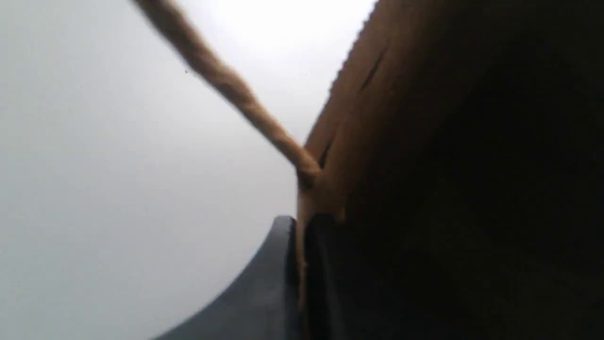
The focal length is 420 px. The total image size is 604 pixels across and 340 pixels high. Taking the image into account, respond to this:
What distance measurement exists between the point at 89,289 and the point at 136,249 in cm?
3.2

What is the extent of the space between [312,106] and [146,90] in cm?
12.7

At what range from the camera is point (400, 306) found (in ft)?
0.239

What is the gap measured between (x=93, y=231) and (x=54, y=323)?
5.1 centimetres

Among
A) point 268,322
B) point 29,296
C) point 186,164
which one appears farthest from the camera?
point 186,164

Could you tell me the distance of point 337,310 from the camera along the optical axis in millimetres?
70

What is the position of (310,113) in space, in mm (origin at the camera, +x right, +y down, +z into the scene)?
(11, -25, 337)

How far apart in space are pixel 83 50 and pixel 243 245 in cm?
16.1

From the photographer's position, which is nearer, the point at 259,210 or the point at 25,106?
the point at 25,106

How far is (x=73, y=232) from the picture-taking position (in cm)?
24.5

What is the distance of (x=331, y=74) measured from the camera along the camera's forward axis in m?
0.355

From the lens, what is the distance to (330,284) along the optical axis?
8.1cm

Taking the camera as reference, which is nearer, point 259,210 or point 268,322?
point 268,322

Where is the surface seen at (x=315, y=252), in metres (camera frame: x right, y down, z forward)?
(0.004, 0.024, 0.096)

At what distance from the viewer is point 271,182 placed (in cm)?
31.1

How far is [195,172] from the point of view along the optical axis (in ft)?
0.936

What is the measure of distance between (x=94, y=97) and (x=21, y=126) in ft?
0.137

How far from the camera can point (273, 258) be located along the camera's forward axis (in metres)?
0.091

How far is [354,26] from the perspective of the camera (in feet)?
1.240

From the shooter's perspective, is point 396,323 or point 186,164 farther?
point 186,164

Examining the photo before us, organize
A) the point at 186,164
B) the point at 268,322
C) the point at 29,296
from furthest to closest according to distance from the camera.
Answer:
1. the point at 186,164
2. the point at 29,296
3. the point at 268,322

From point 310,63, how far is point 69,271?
223 millimetres

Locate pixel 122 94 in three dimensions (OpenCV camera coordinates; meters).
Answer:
(-0.111, -0.033, 0.272)
